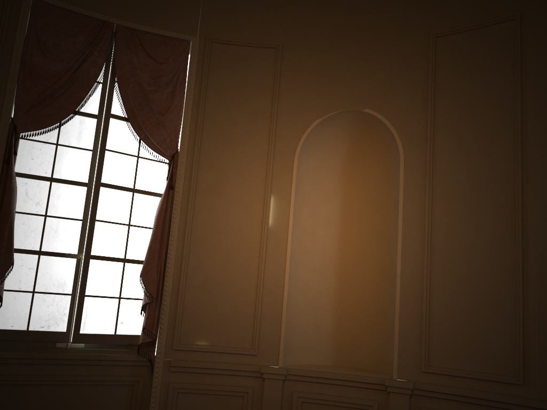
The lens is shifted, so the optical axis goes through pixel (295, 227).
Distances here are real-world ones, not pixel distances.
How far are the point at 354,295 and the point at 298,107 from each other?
1792 mm

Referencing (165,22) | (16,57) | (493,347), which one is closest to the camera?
(493,347)

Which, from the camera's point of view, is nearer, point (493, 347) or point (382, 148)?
point (493, 347)

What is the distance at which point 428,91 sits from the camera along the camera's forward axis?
13.1 feet

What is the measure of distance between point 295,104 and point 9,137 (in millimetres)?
2341

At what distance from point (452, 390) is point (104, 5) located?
4265 mm

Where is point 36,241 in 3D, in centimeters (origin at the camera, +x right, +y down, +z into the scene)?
(-212, 12, 389)

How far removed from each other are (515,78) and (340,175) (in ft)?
5.54

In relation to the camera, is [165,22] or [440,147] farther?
[165,22]

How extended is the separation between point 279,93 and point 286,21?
0.72 meters

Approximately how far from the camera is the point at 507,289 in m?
3.42

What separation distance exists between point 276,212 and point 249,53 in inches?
60.2

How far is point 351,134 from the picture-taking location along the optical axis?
4.47m

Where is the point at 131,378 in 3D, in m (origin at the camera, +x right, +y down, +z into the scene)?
(-1.39, 1.28, 4.02)

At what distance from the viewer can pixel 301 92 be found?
4.32 m

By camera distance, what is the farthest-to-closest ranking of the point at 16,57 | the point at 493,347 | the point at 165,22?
1. the point at 165,22
2. the point at 16,57
3. the point at 493,347

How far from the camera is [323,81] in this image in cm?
431

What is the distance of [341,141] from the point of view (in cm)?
451

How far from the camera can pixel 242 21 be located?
4442 mm

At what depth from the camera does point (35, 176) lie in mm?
3935

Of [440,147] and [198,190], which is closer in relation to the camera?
[440,147]

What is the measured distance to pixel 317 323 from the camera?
432cm

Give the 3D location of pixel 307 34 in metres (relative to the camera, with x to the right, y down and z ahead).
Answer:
(0.12, -1.79, 4.41)
